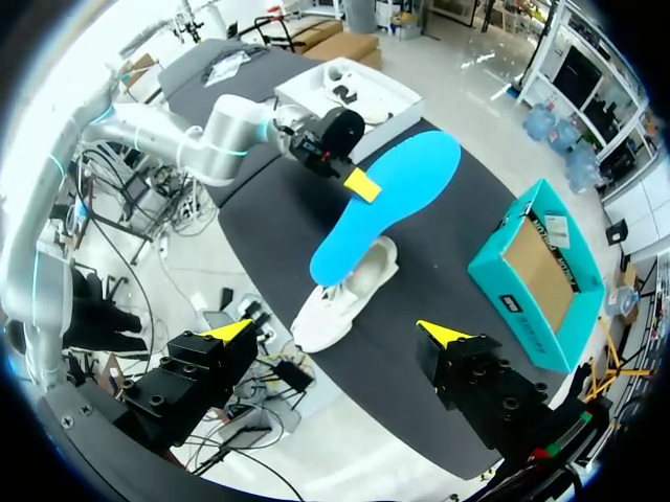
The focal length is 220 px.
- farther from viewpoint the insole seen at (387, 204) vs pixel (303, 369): pixel (303, 369)
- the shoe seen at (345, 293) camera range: 35 cm
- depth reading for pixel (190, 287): 135 cm
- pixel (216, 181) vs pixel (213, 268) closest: pixel (216, 181)
